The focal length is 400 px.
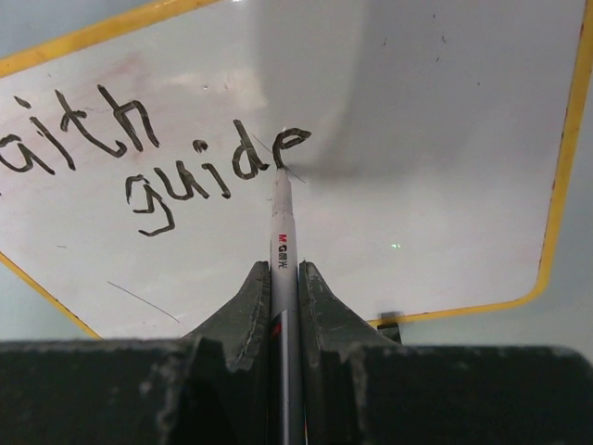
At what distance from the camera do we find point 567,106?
151mm

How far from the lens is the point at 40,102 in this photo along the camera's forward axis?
15.7 centimetres

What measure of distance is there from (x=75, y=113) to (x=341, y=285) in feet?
0.516

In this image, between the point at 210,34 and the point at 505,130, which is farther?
the point at 505,130

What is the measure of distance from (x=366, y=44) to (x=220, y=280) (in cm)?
14.9

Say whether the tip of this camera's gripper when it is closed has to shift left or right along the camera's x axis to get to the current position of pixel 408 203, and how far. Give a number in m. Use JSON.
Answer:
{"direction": "right", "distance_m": 0.055}

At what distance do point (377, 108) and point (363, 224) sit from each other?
6.2 cm

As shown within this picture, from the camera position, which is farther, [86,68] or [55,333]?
[55,333]

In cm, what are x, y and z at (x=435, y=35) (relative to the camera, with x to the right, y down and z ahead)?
(4.7, -6.3, 13.5)

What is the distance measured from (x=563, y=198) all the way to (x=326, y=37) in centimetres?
13.1

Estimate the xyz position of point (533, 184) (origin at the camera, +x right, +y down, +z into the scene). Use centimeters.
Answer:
(10.4, -1.7, 17.7)

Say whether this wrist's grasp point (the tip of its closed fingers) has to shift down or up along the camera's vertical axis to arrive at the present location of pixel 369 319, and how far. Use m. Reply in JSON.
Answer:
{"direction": "down", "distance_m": 0.043}

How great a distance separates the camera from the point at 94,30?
13.7cm

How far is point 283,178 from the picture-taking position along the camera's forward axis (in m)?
0.171

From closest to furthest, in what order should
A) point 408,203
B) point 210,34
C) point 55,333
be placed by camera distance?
point 210,34, point 408,203, point 55,333

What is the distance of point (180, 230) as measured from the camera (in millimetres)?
204

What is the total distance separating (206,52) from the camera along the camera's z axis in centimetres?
14.1

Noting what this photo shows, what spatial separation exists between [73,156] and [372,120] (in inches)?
5.12

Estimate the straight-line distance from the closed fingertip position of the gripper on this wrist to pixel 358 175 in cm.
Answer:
5.6

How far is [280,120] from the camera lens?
159 mm

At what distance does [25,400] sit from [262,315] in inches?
2.50

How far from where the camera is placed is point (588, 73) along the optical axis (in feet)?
0.465

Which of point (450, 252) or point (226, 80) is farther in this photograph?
point (450, 252)

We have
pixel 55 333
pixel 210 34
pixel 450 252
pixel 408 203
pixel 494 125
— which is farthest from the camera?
pixel 55 333

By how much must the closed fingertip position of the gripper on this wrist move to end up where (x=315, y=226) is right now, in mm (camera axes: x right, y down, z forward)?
(13, -16, 49)

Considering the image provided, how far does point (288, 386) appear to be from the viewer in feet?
0.296

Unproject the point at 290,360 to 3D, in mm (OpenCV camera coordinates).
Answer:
(-1, 33, 95)
